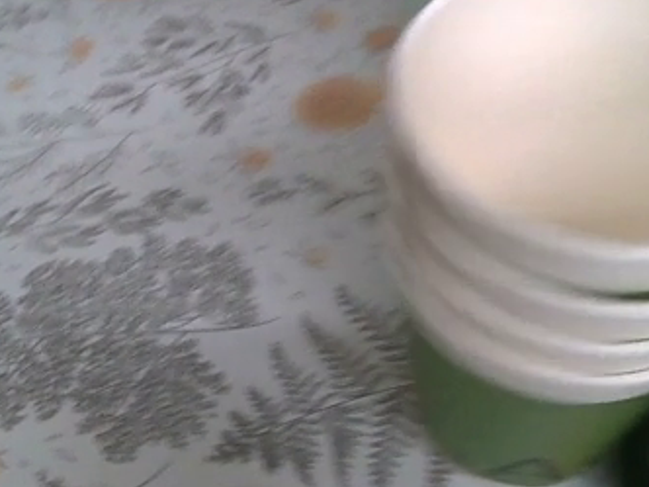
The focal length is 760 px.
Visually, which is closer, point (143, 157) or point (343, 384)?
point (343, 384)

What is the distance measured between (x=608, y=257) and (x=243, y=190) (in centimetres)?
24.1

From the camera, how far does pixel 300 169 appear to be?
0.36 meters

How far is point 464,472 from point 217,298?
12.2 centimetres

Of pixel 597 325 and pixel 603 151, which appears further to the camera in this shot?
pixel 603 151

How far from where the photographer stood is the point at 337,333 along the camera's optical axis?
30.7 cm

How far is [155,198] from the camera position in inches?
14.08

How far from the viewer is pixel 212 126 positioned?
38.6 cm

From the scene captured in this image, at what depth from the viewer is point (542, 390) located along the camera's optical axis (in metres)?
0.18

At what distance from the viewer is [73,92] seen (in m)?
0.41

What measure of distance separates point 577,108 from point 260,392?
0.15 m

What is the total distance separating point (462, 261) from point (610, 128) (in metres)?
0.08

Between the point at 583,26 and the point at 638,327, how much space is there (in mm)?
80

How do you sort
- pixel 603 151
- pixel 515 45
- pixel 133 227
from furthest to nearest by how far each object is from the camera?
pixel 133 227, pixel 603 151, pixel 515 45

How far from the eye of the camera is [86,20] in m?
0.45

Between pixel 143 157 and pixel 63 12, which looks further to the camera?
pixel 63 12

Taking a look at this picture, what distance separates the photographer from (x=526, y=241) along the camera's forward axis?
5.47 inches

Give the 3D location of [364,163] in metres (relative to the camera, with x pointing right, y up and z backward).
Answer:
(0.018, 0.037, -0.363)

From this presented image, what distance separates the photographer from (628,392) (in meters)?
0.17

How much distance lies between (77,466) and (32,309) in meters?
0.08

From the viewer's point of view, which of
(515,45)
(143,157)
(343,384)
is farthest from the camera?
(143,157)

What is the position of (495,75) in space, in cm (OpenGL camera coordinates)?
(4.1, 4.0, -19.0)

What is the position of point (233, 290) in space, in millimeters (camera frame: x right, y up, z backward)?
(-39, -20, -323)
